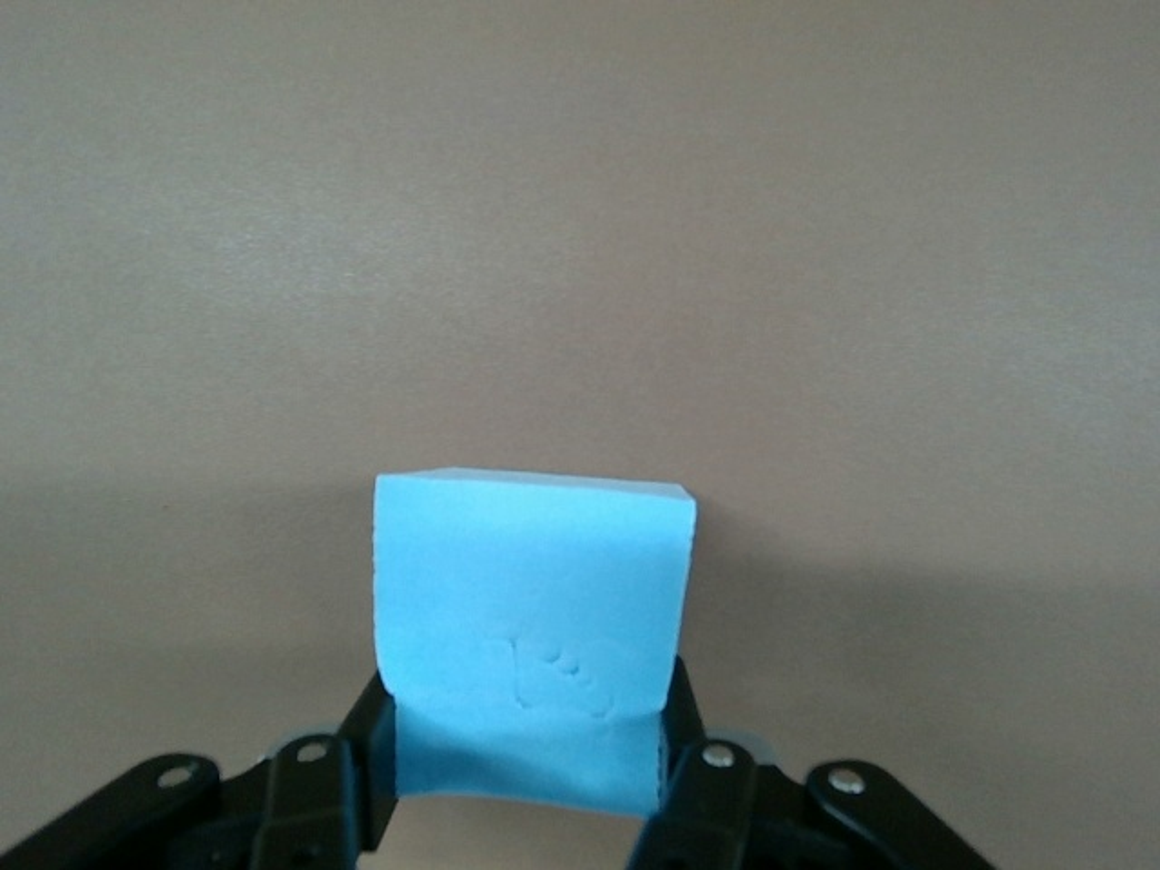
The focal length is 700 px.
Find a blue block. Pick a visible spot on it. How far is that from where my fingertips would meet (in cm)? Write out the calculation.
Where the fingertips would meet: pixel (538, 693), depth ≈ 16.4 cm
Blue block: pixel (530, 589), depth ≈ 13.1 cm
Ahead = object depth − fingertip depth = 13.1 − 16.4 = -3.3 cm
Right of the fingertips ≈ 0.1 cm
Down from the fingertips ≈ -3.1 cm
Straight-line distance = √(ahead² + right² + down²) = √((-3.3)² + 0.1² + (-3.1)²) = 4.5 cm
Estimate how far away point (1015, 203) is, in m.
0.187
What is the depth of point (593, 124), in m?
0.189
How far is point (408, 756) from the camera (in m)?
0.135
